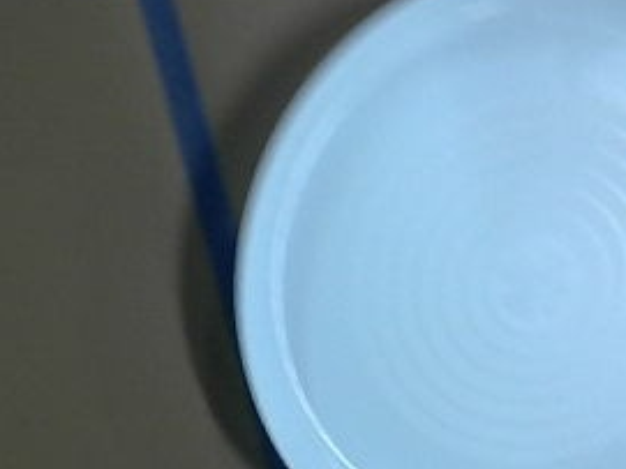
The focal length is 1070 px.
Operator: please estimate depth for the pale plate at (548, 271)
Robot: Maybe 332 mm.
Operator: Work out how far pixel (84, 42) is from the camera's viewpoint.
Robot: Roughly 306 mm.
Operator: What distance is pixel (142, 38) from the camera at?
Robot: The depth is 308 mm.
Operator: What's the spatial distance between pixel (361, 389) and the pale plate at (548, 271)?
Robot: It's about 66 mm.
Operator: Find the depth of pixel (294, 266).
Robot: 320 mm or so.
